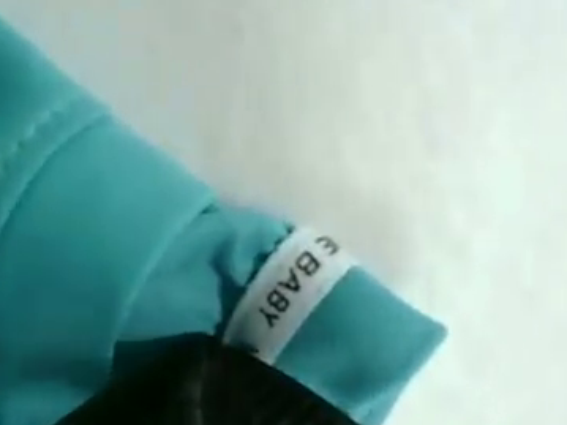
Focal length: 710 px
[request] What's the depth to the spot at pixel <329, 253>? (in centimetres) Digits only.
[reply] 11.6
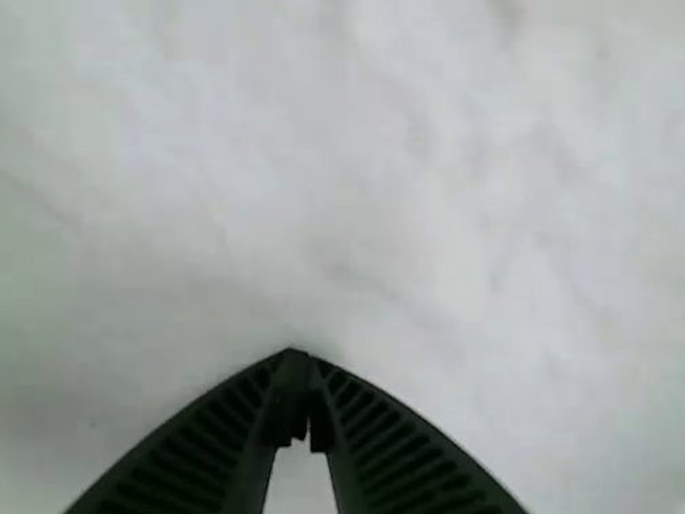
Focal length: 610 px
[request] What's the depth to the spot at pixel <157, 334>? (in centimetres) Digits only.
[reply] 11.2
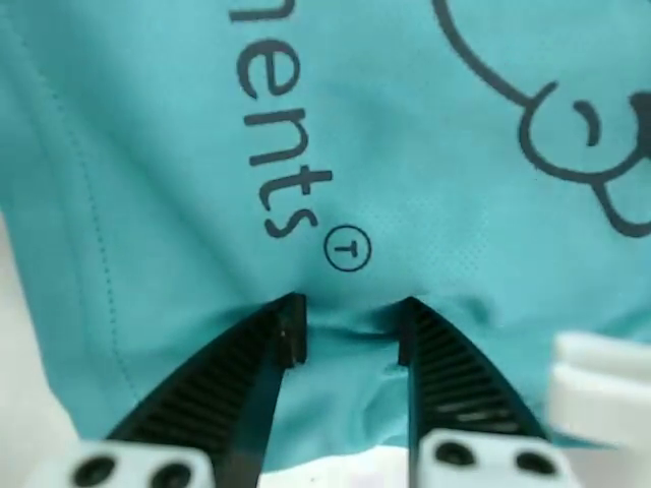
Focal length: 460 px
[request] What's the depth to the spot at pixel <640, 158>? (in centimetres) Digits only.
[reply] 10.6
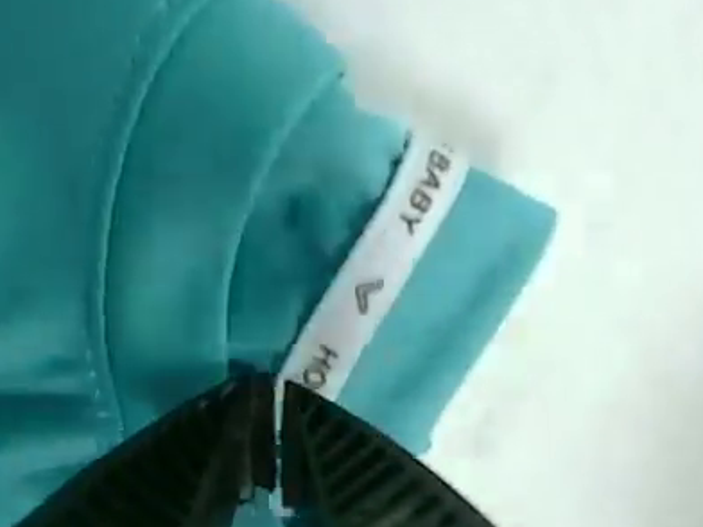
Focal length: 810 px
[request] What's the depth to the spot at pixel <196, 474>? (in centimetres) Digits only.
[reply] 10.3
